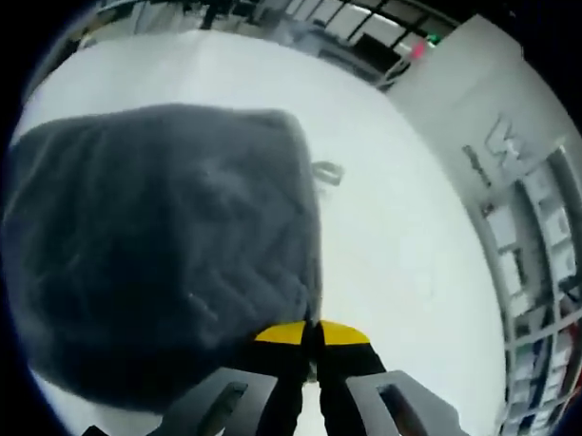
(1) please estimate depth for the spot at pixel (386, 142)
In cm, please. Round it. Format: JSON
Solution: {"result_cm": 37}
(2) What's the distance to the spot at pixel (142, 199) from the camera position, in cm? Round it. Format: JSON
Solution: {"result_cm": 10}
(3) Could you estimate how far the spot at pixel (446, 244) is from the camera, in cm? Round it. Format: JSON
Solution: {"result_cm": 30}
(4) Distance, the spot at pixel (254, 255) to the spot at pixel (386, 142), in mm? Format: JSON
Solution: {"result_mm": 381}
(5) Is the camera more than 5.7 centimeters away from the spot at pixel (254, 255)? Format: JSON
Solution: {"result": true}
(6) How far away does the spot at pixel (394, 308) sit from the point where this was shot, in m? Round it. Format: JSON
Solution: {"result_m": 0.17}
